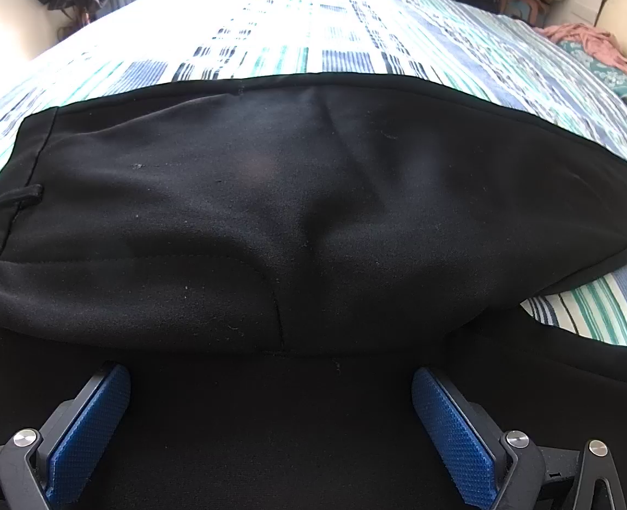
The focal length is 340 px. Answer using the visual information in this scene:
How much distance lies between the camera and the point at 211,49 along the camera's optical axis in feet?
1.03

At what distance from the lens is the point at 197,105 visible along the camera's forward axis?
0.632 feet

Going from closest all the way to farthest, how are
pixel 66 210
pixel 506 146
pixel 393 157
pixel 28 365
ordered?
1. pixel 28 365
2. pixel 66 210
3. pixel 393 157
4. pixel 506 146

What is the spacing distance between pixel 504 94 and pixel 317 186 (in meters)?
0.38

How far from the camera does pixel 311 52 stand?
32.1cm

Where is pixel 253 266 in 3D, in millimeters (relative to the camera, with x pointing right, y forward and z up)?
(-20, 109, -4)

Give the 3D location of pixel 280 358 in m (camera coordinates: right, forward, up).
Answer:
(-0.011, 0.109, -0.035)

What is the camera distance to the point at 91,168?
0.14 meters

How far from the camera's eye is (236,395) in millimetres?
100

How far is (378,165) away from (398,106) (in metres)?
0.07

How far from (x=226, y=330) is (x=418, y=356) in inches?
2.71

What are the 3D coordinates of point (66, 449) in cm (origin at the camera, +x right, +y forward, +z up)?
(-5.8, 5.5, -4.7)

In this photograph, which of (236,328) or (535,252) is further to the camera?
(535,252)

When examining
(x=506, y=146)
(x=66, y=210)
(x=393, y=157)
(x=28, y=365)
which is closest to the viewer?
(x=28, y=365)

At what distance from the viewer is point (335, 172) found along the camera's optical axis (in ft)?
0.49

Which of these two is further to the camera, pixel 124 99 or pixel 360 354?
pixel 124 99

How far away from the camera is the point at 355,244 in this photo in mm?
116

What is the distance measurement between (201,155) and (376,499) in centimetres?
16.1

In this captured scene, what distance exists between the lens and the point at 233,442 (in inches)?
3.55

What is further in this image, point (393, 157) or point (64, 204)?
point (393, 157)

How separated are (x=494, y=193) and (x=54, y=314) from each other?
8.21 inches

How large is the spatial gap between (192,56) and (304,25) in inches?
7.93

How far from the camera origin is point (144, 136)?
0.17 meters
